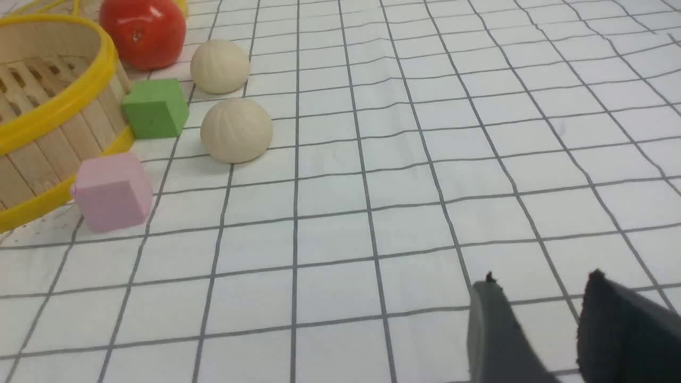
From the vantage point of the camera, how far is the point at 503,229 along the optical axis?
0.293 m

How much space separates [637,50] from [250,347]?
1.352ft

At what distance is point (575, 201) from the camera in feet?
0.999

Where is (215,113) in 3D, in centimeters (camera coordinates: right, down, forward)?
(-9.7, -6.3, 34.7)

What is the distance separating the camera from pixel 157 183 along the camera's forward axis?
0.353 metres

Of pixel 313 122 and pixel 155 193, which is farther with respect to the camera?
pixel 313 122

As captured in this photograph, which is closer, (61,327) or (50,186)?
(61,327)

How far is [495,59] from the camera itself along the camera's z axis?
44.0 cm

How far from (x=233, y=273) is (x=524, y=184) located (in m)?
0.194

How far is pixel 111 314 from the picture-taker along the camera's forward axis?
0.897 feet

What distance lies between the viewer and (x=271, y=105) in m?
0.416

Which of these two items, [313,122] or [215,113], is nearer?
[215,113]

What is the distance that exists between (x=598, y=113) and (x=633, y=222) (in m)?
0.114

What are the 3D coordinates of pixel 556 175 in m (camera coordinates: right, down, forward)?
(0.137, -0.017, 0.322)

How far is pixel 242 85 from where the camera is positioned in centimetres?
44.5

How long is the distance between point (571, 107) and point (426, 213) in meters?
0.162

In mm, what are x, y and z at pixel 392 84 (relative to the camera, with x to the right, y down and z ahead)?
(37, -102, 424)

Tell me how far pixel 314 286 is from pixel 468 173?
0.135 metres

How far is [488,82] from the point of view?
41.2 centimetres

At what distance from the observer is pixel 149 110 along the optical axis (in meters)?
0.378

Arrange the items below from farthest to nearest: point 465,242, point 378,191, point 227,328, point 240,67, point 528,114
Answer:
point 240,67
point 528,114
point 378,191
point 465,242
point 227,328

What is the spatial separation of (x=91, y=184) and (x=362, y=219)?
167mm

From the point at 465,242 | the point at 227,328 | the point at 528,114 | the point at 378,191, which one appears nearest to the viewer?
the point at 227,328
